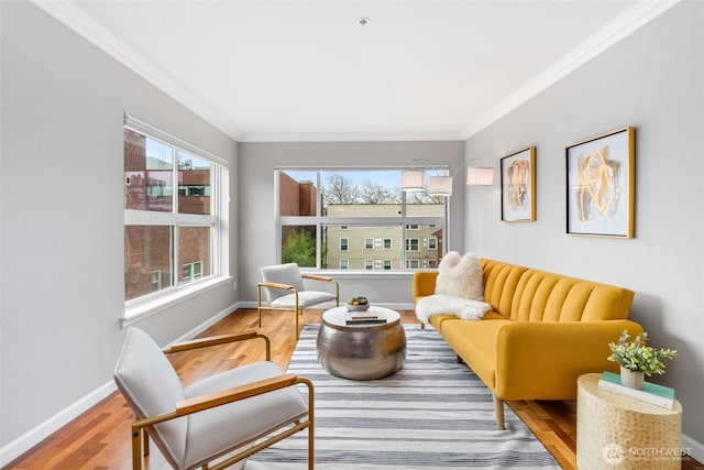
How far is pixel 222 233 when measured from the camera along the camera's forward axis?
488 cm

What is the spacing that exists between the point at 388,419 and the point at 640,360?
1.37m

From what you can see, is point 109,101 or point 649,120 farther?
point 109,101

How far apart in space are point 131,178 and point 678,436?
3.82m

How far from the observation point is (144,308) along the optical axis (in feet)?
9.96

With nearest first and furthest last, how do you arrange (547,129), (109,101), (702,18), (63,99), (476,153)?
(702,18), (63,99), (109,101), (547,129), (476,153)

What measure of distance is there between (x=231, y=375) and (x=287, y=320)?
272cm

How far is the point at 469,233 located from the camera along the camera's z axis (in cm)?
503

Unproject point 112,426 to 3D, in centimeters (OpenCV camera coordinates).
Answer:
(-145, 116, 220)

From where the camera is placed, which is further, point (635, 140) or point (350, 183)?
point (350, 183)

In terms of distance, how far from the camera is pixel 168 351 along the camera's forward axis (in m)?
1.85

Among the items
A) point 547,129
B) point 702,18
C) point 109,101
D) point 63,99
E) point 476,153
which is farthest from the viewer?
point 476,153

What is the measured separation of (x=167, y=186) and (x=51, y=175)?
1.52 metres

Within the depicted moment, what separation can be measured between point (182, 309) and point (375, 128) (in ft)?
10.5

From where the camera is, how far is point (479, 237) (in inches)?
186

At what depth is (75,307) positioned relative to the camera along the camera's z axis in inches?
90.3

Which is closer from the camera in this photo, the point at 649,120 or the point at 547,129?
the point at 649,120

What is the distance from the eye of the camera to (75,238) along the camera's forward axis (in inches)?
90.2

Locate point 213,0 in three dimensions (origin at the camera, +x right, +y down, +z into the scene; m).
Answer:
(-0.81, -1.37, 2.13)

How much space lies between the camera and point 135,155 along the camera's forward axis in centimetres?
308

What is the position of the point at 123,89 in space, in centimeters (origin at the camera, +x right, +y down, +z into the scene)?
(-172, -109, 274)

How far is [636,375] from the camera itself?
1691mm

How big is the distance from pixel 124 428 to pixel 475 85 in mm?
3792
